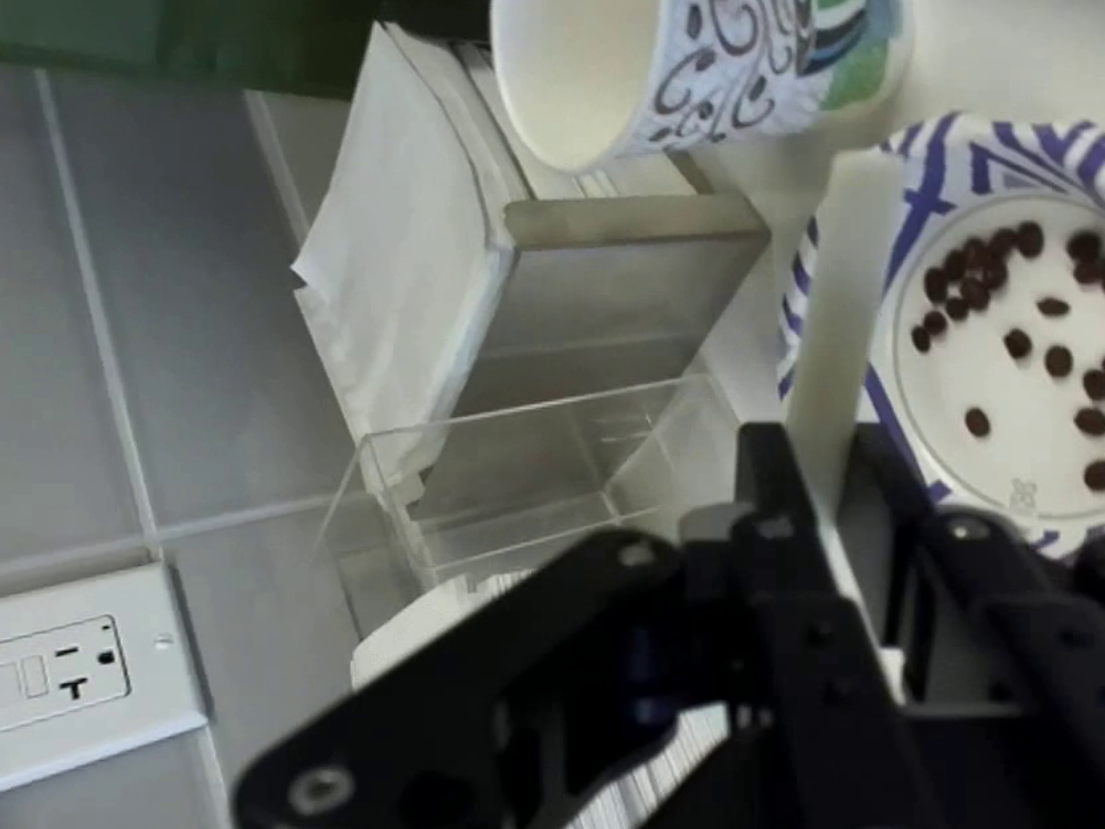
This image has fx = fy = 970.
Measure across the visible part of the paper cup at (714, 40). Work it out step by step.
Real size ≈ 13.5 cm
Edge pixels: (492, 40), (910, 40)
Size in pixels = 910 − 492 = 418 px
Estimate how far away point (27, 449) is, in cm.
41.0
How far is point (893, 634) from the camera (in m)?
0.140
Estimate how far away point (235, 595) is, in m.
0.415
